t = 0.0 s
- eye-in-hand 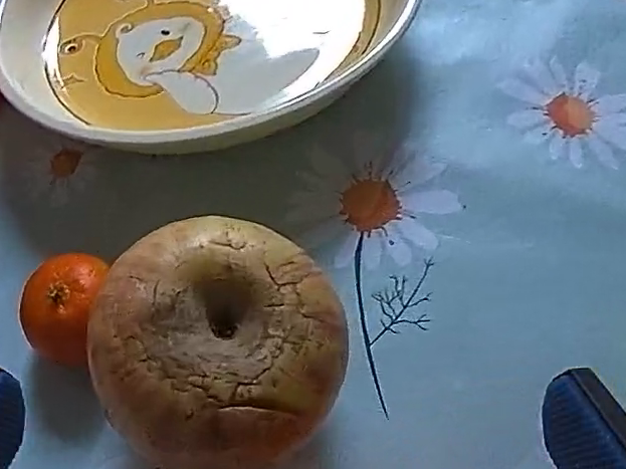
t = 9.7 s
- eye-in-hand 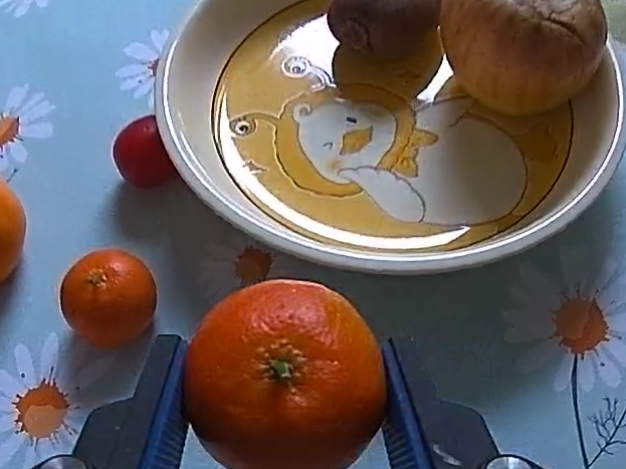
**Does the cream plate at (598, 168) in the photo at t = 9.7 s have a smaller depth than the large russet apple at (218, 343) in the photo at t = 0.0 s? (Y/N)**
N

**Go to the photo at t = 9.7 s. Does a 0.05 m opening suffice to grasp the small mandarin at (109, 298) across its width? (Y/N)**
Y

